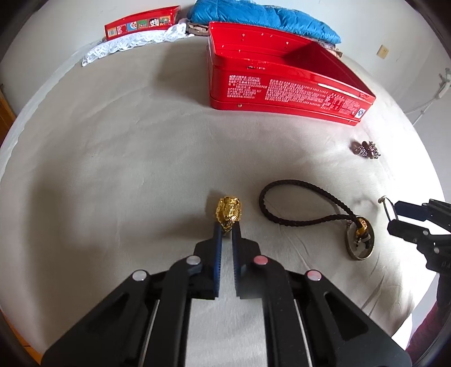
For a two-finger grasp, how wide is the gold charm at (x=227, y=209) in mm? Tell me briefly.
It measures about 19mm.

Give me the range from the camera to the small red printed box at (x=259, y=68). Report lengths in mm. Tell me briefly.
140mm.

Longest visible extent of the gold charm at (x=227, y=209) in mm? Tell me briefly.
It measures roughly 27mm.

